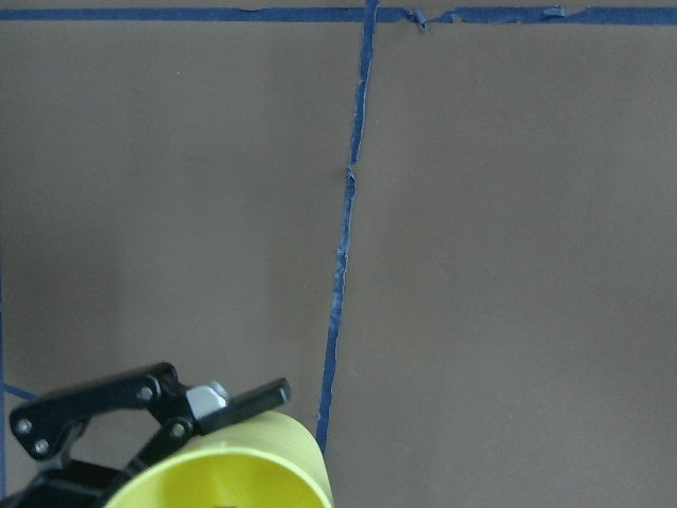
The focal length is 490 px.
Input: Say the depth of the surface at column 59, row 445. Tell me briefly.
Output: About 203 millimeters.
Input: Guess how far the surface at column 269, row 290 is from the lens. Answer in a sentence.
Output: I'd say 408 millimeters.
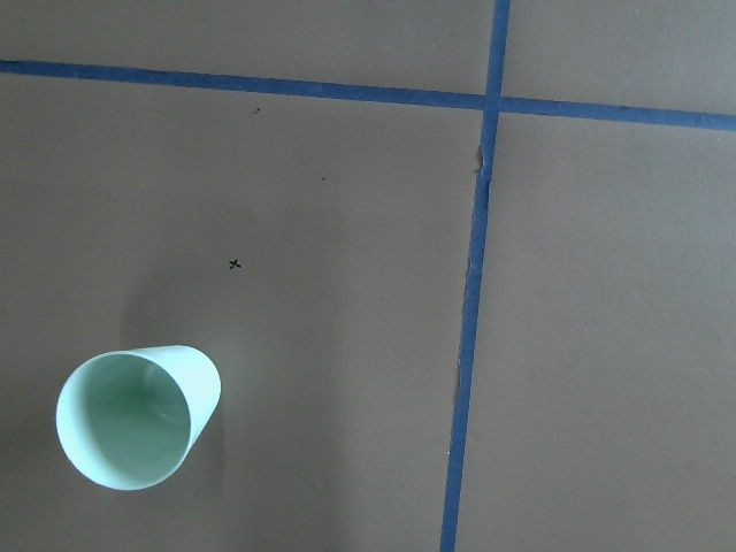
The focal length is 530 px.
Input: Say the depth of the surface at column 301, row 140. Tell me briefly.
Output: About 361 millimeters.
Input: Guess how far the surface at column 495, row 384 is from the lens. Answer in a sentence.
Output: I'd say 362 millimeters.
